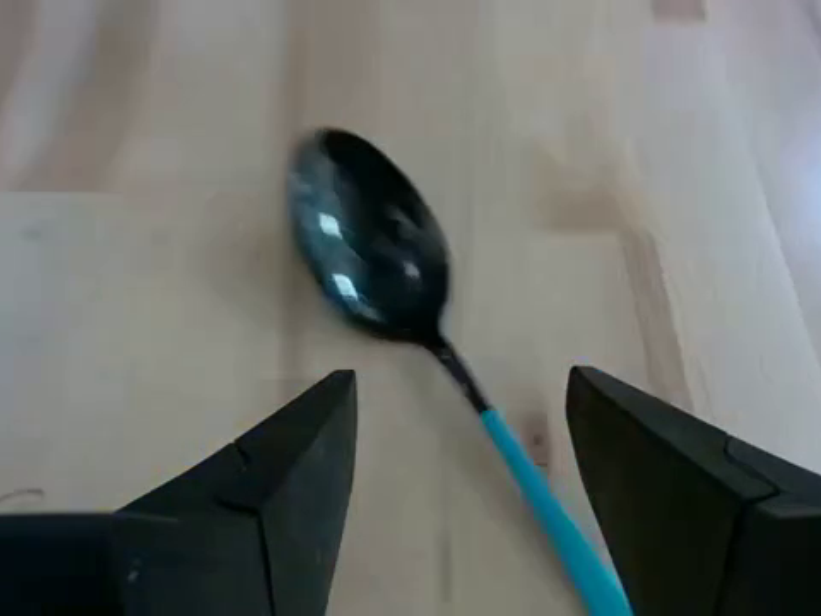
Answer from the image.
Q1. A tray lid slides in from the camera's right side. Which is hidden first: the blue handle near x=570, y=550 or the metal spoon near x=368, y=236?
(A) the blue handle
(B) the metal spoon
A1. A

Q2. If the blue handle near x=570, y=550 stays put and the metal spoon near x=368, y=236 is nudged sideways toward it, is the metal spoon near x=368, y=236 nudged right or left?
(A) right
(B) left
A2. A

